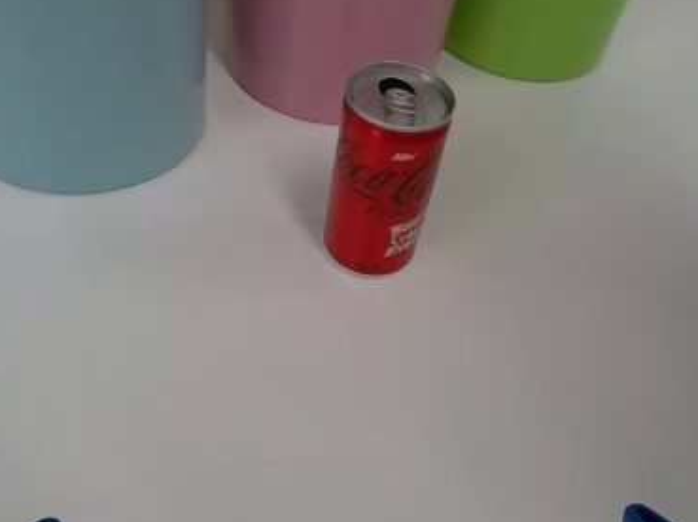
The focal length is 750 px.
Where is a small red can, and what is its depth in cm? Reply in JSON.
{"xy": [386, 171], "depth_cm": 34.8}
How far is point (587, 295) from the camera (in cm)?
41.2
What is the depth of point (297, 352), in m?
0.365
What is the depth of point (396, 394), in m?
0.355
